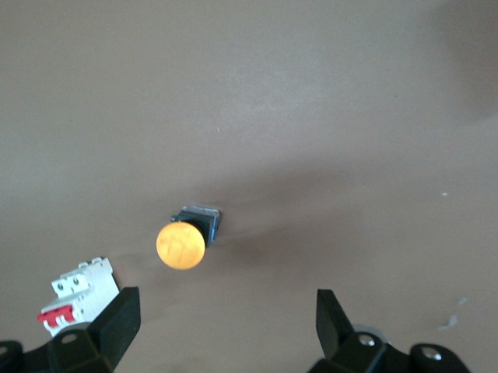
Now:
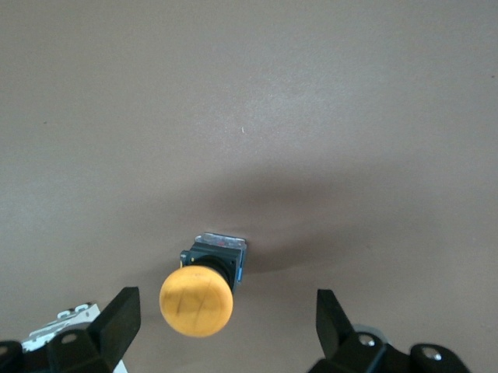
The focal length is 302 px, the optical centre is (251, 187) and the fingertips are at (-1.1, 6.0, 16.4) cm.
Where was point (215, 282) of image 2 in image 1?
[193, 233]
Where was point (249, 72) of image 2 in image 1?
[223, 87]
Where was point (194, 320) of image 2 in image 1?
[179, 257]
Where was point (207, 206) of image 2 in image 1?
[191, 186]
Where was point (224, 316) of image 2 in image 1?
[199, 255]
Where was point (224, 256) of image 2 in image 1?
[202, 220]
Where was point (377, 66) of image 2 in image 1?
[315, 85]
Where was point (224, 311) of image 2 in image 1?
[199, 251]
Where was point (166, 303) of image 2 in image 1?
[160, 246]
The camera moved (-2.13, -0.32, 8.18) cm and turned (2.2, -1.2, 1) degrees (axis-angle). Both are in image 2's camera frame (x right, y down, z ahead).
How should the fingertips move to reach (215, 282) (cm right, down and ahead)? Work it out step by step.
Same point in image 1: (193, 233)
Lens distortion: small
Corrected for the turn = (193, 233) rotated by (-2.2, 1.2, -1) degrees = (200, 246)
Parallax in y = 246 − 282 = -36 px
Pixels from centre = 246 − 187 = 59 px
Depth = (focal length × move down − pixels from centre × move ahead) / parallax = (302 × (-0.32) − 59 × 8.18) / (-36) = (-96.64 − 482.62) / (-36) = -579.26 / (-36) = 16.1 cm
Right of the camera = (x − centre x) × depth / focal length = (215 − 251) × 16.1 / 302 = -1.9 cm
Down from the camera = (y − centre y) × depth / focal length = (282 − 187) × 16.1 / 302 = 5.1 cm
From the fingertips = (right, down, depth) − fingertips = (-1.9, 5.1, 16.1) − (-1.1, 6.0, 16.4) = (-0.8, -0.9, -0.3) cm
Between the fingers? yes
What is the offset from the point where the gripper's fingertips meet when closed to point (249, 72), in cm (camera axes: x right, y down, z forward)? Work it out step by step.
Same point in image 1: (223, 87)
Lens distortion: small
Corrected for the turn = (223, 87) rotated by (-2.2, 1.2, -1) degrees = (228, 100)
Parallax in y = 100 − 72 = 28 px
Pixels from centre = 100 − 187 = -87 px
Depth = (focal length × move down − pixels from centre × move ahead) / parallax = (302 × (-0.32) − (-87) × 8.18) / 28 = (-96.64 − (-711.66)) / 28 = 615.02 / 28 = 22.0 cm
Right of the camera = (x − centre x) × depth / focal length = (249 − 251) × 22.0 / 302 = -0.1 cm
Down from the camera = (y − centre y) × depth / focal length = (72 − 187) × 22.0 / 302 = -8.4 cm
From the fingertips = (right, down, depth) − fingertips = (-0.1, -8.4, 22.0) − (-1.1, 6.0, 16.4) = (1.0, -14.4, 5.6) cm
Between the fingers? no
